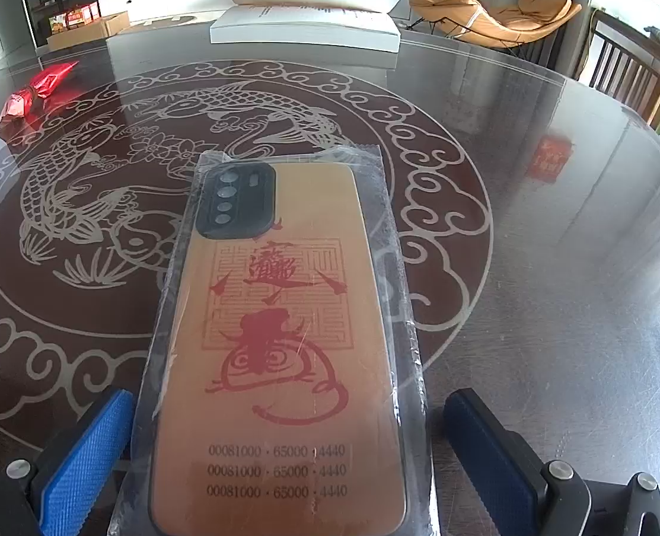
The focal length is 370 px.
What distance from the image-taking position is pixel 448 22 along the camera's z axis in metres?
1.465

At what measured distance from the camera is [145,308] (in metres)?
0.127

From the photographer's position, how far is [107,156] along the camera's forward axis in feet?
0.618

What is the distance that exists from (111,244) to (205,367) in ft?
0.318

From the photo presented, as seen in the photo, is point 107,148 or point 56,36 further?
point 56,36

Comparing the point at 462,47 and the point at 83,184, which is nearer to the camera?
the point at 83,184

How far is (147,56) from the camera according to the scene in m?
0.313

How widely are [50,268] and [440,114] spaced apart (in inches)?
10.59

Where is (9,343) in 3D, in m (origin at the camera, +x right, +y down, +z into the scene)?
(-0.134, 0.031, 0.107)

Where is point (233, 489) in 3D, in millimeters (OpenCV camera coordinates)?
(-20, 49, 68)

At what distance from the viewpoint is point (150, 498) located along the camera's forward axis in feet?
0.211

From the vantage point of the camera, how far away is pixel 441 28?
5.102 feet

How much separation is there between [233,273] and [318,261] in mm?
25

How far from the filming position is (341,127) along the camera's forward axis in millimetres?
219

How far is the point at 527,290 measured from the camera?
15.1 centimetres

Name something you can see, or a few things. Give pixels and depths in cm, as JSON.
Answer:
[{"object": "table", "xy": [548, 294], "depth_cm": 15.1}, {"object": "wrapped phone case", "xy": [281, 353], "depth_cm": 9.0}]

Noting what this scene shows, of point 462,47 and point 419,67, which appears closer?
point 419,67

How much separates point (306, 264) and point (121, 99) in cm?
25.2
